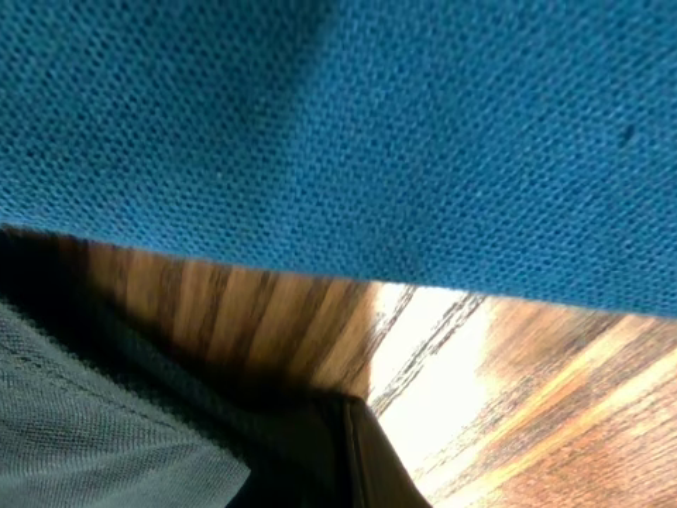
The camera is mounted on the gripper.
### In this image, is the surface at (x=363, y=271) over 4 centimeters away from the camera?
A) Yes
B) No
A)

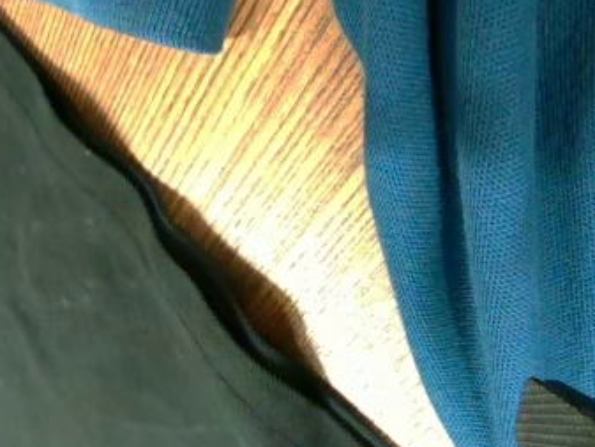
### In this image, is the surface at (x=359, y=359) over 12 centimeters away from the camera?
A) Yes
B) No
A)

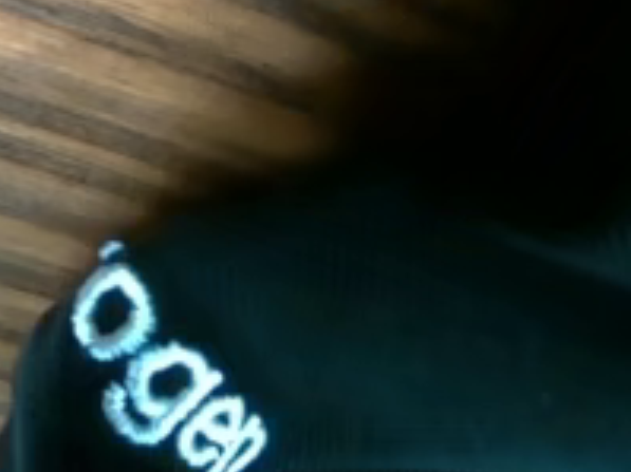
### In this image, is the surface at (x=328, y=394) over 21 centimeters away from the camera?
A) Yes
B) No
B)

